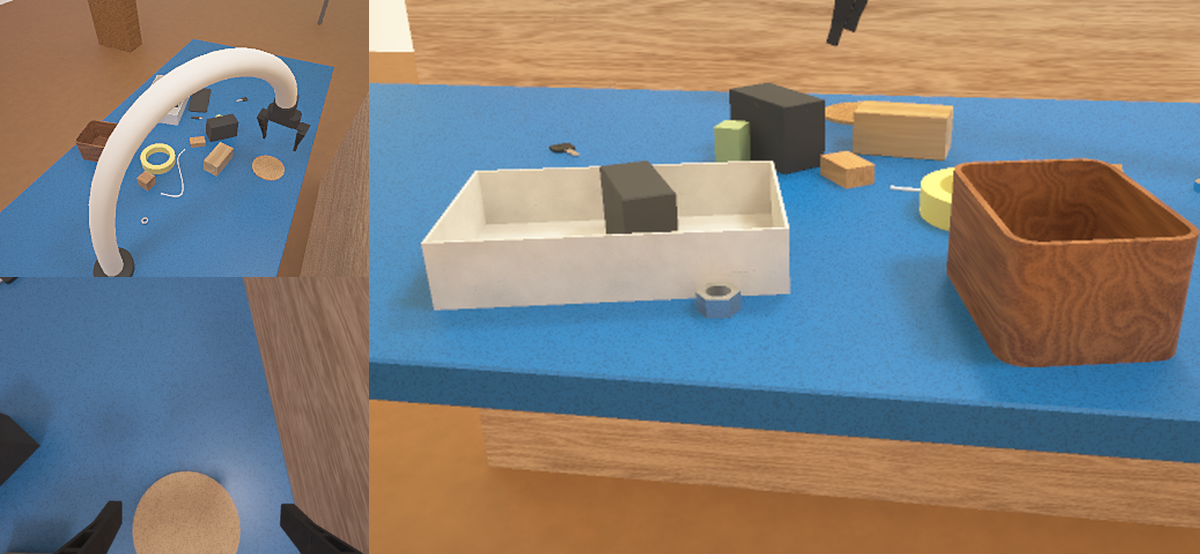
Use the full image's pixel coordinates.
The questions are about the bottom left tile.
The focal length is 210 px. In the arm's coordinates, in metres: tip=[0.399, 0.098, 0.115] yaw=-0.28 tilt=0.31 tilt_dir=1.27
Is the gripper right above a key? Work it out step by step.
Key: at (7, 280)
Spot straight below the gripper: (192, 493)
Error right in the image ~ -0.218 m
Error up in the image ~ 0.231 m
Image right, in the arm's axes = (cos(yaw), sin(yaw)) = (cos(-0.28), sin(-0.28)) = (0.961, -0.276)
Image up, in the arm's axes = (-sin(yaw), cos(yaw)) = (0.276, 0.961)
Move = error right * image right + error up * image up = -0.218 * (0.961, -0.276) + 0.231 * (0.276, 0.961) = (-0.146, 0.282) m
New position = tip + move = (0.399, 0.098) + (-0.146, 0.282) = (0.253, 0.380) m
Distance to move = sqrt((-0.146)**2 + 0.282**2) = 0.318 m
Lined up (within 0.02 m)? 0.318 >= 0.02, so no
